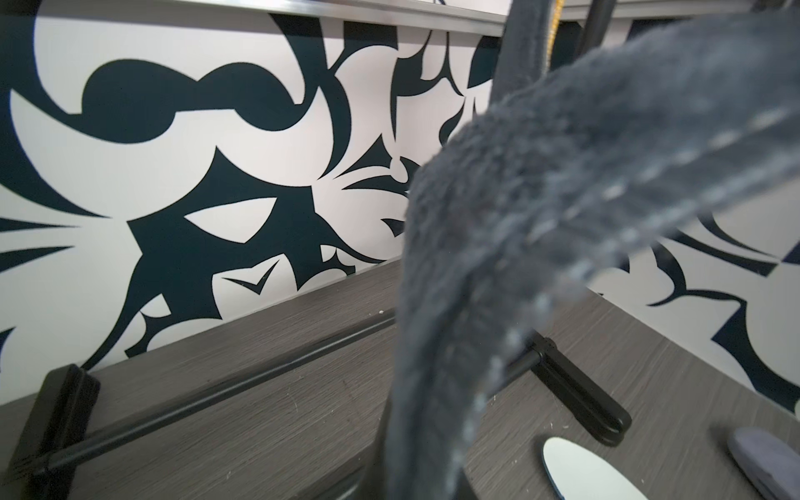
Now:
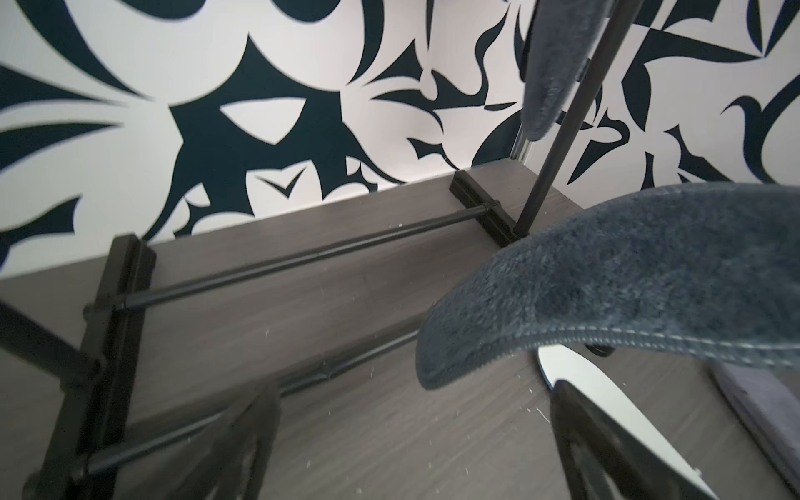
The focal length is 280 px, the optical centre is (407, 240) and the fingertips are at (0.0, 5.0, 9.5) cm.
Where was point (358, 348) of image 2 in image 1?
[339, 486]
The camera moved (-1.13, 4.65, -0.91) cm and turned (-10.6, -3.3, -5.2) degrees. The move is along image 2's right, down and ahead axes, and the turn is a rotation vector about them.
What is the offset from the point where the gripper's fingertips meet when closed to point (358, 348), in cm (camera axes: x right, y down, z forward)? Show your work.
In image 1: (339, 486)
Lens distortion: small, but non-square pixels can throw off triangulation
Estimated depth ≈ 32.3 cm
Right of the camera ≈ -5.7 cm
Down from the camera ≈ 11.7 cm
From the fingertips = (right, down, depth) − fingertips = (-5.7, 11.7, 32.3) − (0.0, 5.0, 9.5) = (-5.7, 6.7, 22.8) cm
Between the fingers? no
